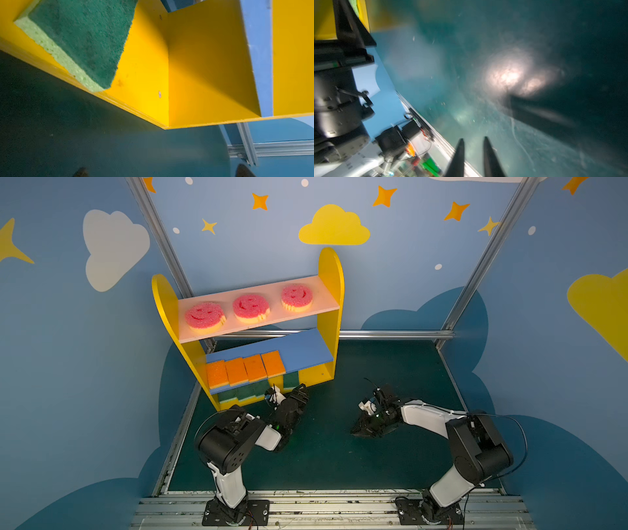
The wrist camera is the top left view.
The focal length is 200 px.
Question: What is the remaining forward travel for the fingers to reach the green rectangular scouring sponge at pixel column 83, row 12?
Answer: ~7.6cm.

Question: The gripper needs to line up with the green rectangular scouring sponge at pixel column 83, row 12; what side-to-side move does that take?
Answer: Left by 5.3cm.

